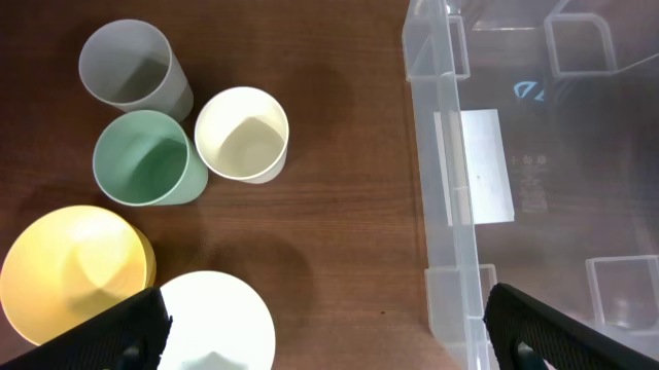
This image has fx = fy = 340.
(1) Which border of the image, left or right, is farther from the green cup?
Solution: right
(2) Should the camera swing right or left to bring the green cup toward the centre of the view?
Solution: left
